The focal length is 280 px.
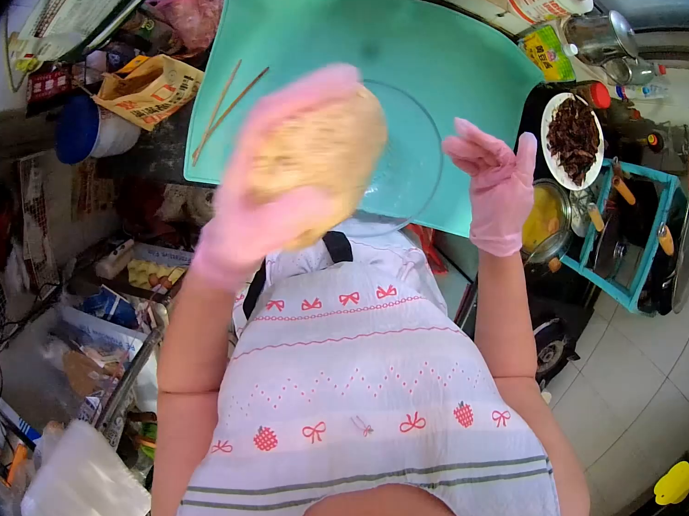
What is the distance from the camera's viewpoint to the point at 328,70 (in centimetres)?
13.4

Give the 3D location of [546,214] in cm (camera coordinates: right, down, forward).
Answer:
(49.8, -11.2, 56.7)

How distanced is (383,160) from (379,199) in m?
0.080

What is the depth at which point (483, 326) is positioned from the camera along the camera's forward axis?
322 mm

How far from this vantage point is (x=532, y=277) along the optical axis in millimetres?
601

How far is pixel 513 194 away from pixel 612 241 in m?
0.636

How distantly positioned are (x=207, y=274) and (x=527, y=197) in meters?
0.300

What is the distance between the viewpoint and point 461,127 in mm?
258

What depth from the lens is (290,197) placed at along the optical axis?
0.147 meters

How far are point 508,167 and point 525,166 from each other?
2.5cm

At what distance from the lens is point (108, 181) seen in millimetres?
791

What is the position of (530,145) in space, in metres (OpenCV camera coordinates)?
(0.192, -0.119, 0.232)

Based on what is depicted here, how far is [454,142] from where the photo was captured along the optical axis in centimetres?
27.1

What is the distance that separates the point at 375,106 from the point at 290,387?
0.665ft

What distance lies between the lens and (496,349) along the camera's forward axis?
30.0cm

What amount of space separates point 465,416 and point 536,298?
66.5 cm

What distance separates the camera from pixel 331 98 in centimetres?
13.5

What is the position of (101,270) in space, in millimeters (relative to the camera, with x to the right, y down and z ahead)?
(-753, 32, 637)
